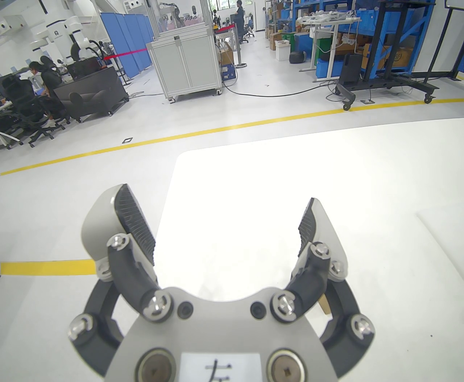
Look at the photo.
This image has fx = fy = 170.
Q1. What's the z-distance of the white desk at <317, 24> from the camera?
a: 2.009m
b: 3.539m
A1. a

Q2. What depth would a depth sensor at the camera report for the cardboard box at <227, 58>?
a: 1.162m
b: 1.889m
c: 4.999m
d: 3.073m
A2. d

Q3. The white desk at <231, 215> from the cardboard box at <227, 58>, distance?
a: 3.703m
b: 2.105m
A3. a

